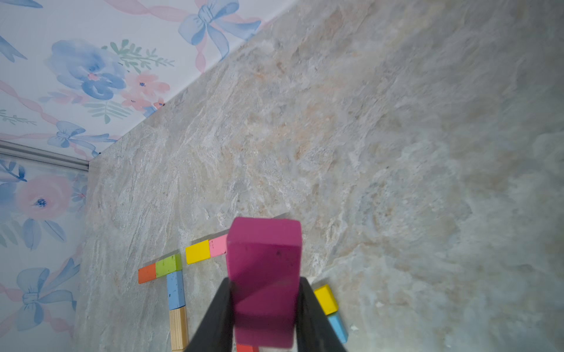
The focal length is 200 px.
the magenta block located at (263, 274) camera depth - 8 cm.
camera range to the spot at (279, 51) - 39 cm.
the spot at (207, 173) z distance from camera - 42 cm.
